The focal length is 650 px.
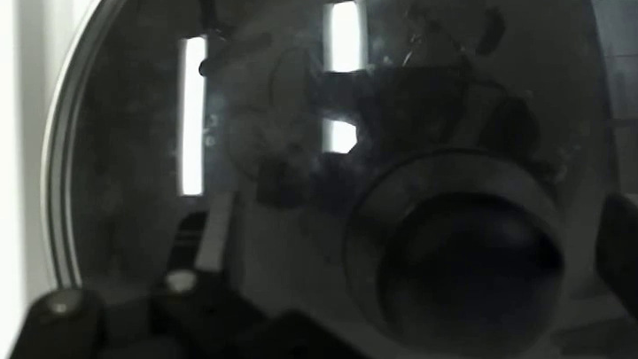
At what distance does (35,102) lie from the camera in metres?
0.30

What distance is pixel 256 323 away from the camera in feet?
0.33

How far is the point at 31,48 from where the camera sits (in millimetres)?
295

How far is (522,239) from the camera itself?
148 mm

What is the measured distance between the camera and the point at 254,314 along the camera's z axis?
106 mm

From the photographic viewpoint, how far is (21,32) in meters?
0.29

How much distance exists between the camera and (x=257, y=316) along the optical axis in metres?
0.10

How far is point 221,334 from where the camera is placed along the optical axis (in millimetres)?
101
